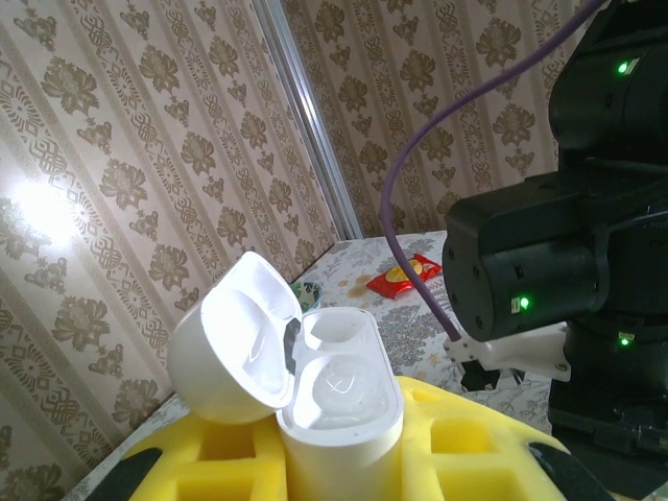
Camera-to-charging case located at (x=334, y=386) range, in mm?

71 millimetres

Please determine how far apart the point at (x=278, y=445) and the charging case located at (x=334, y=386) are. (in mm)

13 millimetres

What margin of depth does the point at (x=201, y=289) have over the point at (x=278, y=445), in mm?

598 millimetres

